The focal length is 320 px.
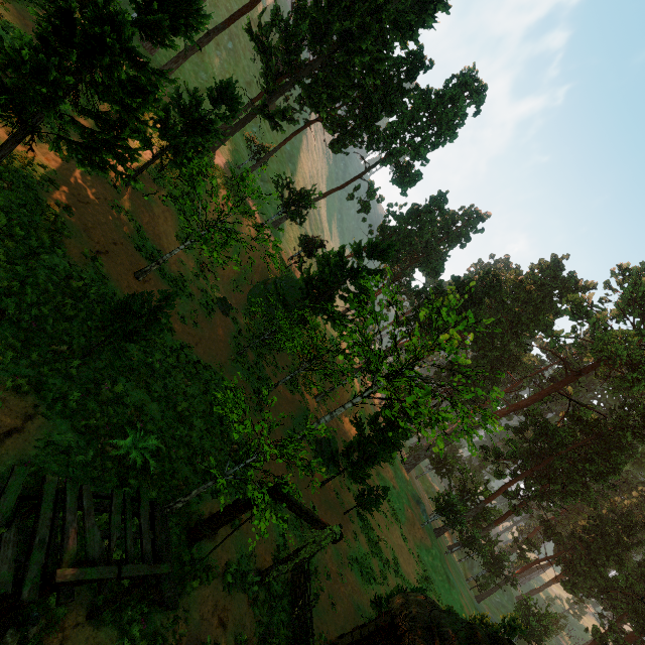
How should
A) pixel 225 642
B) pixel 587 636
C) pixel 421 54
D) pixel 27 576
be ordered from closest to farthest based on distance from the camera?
pixel 27 576, pixel 225 642, pixel 421 54, pixel 587 636

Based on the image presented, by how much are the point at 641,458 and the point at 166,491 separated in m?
85.5

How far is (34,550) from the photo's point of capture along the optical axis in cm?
513

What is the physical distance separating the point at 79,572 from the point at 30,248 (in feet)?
32.1

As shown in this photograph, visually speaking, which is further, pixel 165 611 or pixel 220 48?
pixel 220 48

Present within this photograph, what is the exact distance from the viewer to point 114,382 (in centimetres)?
1054

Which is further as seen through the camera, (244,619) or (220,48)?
(220,48)

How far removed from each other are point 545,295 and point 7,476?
189ft

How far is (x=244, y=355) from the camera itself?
22969 mm

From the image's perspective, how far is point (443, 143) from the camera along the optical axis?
39844 mm

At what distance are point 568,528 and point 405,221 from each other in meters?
67.0

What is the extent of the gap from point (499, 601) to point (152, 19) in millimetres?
78912

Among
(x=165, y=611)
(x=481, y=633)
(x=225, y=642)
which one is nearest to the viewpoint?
(x=165, y=611)

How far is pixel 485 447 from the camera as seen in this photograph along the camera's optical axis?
40.8 m

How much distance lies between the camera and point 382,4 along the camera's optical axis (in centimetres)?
2731

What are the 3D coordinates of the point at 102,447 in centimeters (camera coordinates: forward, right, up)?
(891, -608, -347)

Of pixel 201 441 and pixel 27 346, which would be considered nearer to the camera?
pixel 27 346

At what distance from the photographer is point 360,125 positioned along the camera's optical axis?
37156 mm

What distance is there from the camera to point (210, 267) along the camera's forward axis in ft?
88.1

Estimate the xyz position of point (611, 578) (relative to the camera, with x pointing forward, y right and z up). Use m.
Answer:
(45.66, 40.88, -36.31)

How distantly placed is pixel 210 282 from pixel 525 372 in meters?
57.4

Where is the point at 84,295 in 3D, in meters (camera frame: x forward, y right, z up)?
(11.52, -8.52, 0.95)

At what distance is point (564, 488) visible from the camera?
3991 cm
